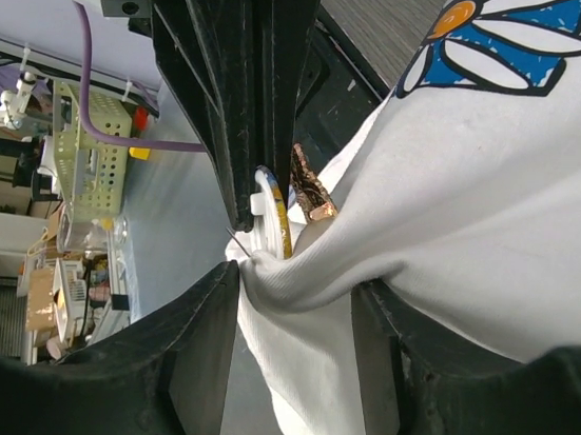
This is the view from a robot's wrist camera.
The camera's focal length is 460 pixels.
camera-to-spot at (498,13) distance: 13 cm.
the spot at (346,401) z distance from camera: 14 cm.
the spot at (206,402) distance from viewpoint: 10 cm.
the spot at (241,110)/the spot at (100,261) farther from lens: The spot at (100,261).
the spot at (100,261) to the spot at (241,110) dist: 305 cm.
Distance (the spot at (526,63), the spot at (346,401)): 11 cm.
distance between the spot at (498,13) and the spot at (206,402): 13 cm.
sensor-to-spot at (509,196) distance: 12 cm.
